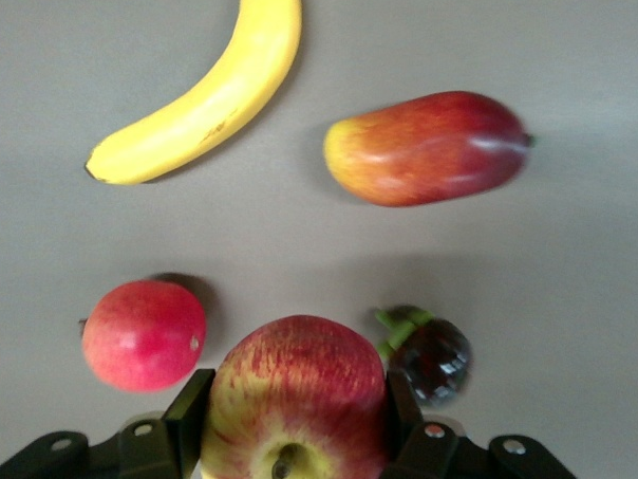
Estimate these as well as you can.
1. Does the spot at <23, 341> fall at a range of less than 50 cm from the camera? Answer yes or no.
Yes
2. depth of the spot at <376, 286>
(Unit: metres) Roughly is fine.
Roughly 0.31 m.
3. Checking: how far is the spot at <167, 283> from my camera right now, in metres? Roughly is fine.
Roughly 0.29 m from the viewpoint.
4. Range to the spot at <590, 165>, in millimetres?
275 mm from the camera.
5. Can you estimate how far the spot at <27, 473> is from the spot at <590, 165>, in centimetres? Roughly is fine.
The distance is about 33 cm.
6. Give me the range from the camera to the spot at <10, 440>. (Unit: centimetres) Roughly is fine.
It's about 36 cm away.
